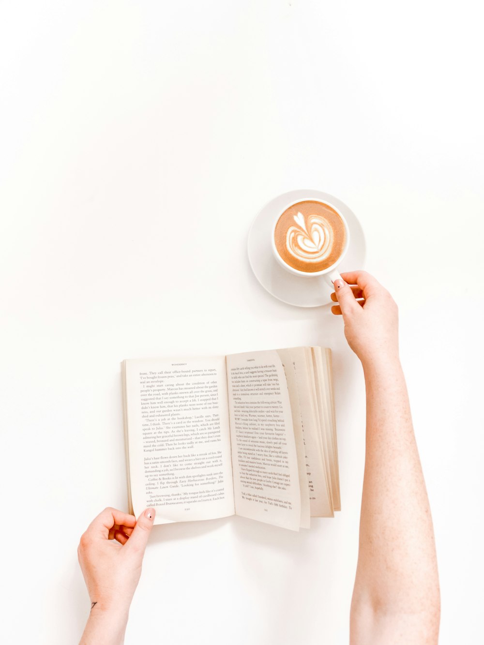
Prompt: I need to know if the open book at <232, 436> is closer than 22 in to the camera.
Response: Nope.

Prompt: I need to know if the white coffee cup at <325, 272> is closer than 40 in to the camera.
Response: Yep.

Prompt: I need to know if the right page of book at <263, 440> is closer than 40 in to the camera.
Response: Yep.

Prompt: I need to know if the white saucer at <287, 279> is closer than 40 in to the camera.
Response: Yep.

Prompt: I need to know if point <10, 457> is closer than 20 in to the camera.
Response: Nope.

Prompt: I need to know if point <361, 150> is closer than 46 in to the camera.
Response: Yep.

